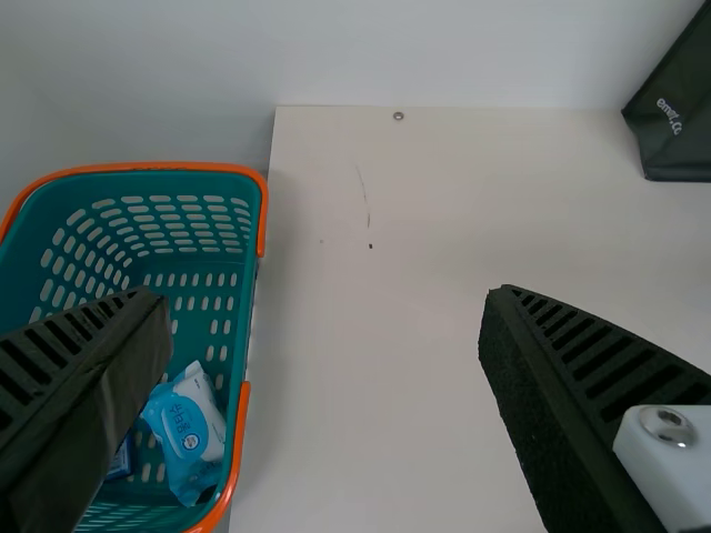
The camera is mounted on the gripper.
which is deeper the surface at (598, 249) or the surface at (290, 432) surface at (598, 249)
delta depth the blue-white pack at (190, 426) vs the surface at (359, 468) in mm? 95
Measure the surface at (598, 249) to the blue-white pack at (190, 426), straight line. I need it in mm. 515
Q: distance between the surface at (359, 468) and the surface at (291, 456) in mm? 64
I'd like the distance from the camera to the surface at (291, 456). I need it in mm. 403
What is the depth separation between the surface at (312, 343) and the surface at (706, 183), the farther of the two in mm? 92
